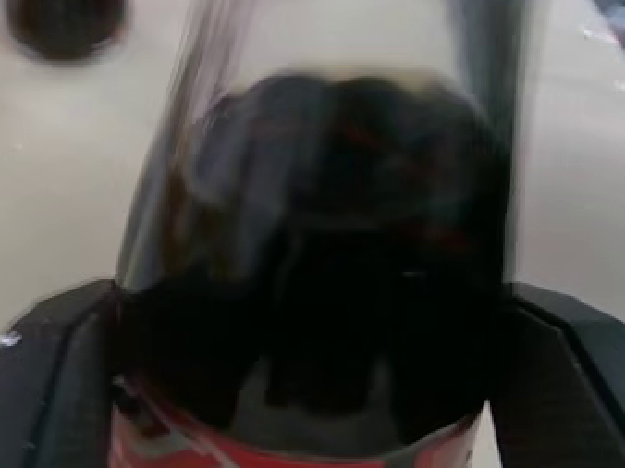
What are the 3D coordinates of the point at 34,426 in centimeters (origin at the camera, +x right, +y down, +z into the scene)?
(-2.6, 1.8, 6.4)

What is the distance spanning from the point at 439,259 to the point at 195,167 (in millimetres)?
29

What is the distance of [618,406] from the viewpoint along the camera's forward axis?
0.071 m

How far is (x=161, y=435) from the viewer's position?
0.293 feet

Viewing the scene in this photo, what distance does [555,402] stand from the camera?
3.15 inches

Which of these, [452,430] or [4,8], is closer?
[452,430]

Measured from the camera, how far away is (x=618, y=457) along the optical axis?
2.68 inches

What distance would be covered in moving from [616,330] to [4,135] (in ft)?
0.816

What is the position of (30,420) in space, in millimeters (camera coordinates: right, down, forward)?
(-26, 17, 65)

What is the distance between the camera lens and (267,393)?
0.270 feet

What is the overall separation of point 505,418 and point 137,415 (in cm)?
4.6

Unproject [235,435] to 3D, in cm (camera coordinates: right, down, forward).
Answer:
(-0.9, 2.3, 8.4)

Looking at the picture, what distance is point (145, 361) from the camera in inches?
3.48

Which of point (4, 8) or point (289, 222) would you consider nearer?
point (289, 222)

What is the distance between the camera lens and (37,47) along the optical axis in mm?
303

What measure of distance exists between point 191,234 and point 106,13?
25.5cm

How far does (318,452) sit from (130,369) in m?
0.026

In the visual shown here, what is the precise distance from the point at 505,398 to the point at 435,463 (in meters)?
0.012

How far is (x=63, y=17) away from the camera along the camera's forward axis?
0.296 meters

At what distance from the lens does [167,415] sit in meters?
0.088
